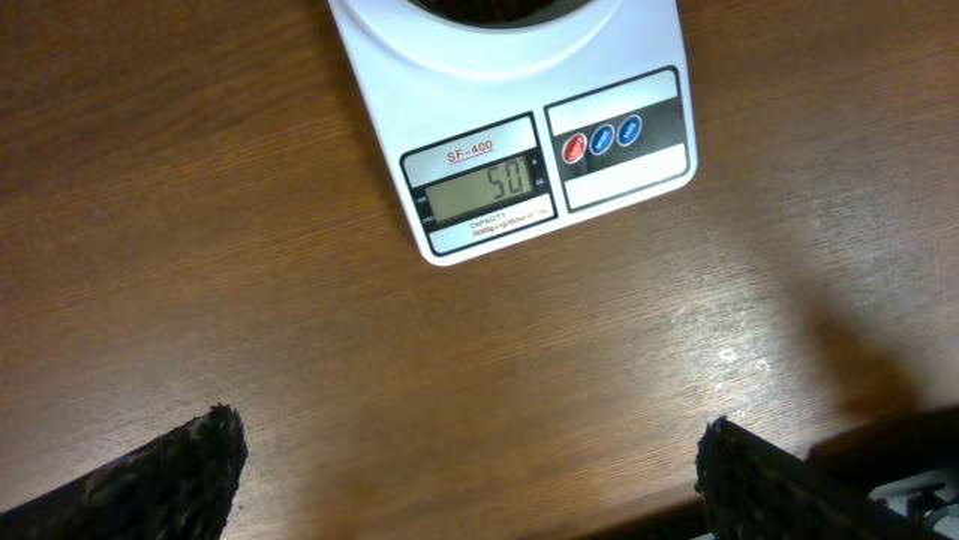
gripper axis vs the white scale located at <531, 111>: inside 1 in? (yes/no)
no
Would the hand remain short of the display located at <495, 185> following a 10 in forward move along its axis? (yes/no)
no
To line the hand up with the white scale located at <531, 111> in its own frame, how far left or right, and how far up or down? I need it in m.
Go 0.025 m to the right and 0.038 m up.
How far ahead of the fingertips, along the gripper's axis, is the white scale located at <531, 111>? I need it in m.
0.172 m more.
